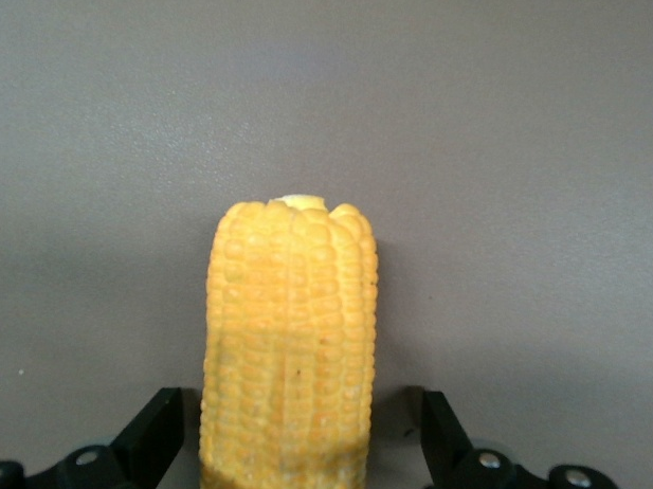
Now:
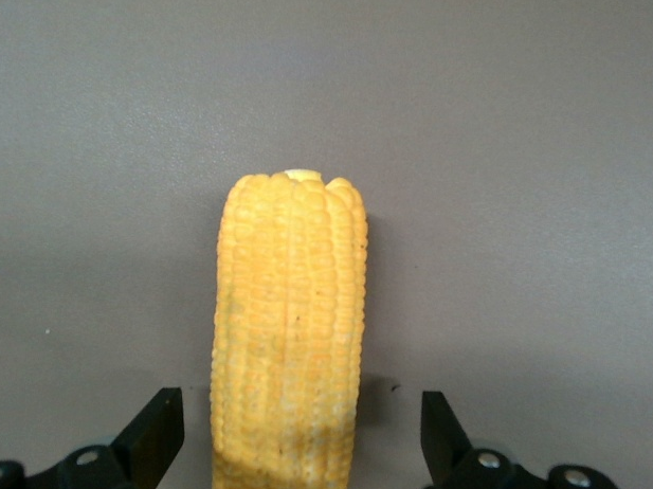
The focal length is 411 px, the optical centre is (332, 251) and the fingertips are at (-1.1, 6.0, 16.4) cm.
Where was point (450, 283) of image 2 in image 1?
[469, 315]
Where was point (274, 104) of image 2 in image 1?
[271, 118]
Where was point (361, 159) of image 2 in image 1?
[368, 178]
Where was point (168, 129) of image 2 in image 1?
[155, 147]
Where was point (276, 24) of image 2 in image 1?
[273, 30]
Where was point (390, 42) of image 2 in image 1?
[399, 49]
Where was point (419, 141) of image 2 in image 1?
[433, 158]
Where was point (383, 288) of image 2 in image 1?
[394, 322]
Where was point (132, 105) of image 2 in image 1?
[115, 120]
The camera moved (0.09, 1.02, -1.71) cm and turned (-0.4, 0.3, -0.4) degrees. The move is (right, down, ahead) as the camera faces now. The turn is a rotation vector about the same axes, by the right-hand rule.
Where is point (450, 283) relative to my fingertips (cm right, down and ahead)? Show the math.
Same point in image 1: (469, 315)
Lens distortion: small
Corrected for the turn = (469, 315) rotated by (0.4, -0.3, 0.4) degrees = (466, 313)
Parallax in y = 313 - 283 = 30 px
Pixels from centre = 313 - 251 = 62 px
Depth = (focal length × move down - pixels from centre × move ahead) / parallax = (411 × 1.02 - 62 × (-1.71)) / 30 = (419.22 - (-106.02)) / 30 = 525.24 / 30 = 17.5 cm
Right of the camera = (x - centre x) × depth / focal length = (450 - 332) × 17.5 / 411 = 5.0 cm
Down from the camera = (y - centre y) × depth / focal length = (283 - 251) × 17.5 / 411 = 1.4 cm
From the fingertips = (right, down, depth) - fingertips = (5.0, 1.4, 17.5) - (-1.1, 6.0, 16.4) = (6.1, -4.6, 1.1) cm
Between the fingers? no
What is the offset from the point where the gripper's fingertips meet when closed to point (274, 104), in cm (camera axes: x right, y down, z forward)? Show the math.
Same point in image 1: (271, 118)
Lens distortion: small, but the point shifts too little to triangulate reliably
Depth ≈ 17.1 cm
Right of the camera = (x - centre x) × depth / focal length = (274 - 332) × 17.1 / 411 = -2.4 cm
Down from the camera = (y - centre y) × depth / focal length = (104 - 251) × 17.1 / 411 = -6.1 cm
From the fingertips = (right, down, depth) - fingertips = (-2.4, -6.1, 17.1) - (-1.1, 6.0, 16.4) = (-1.3, -12.1, 0.7) cm
Between the fingers? no
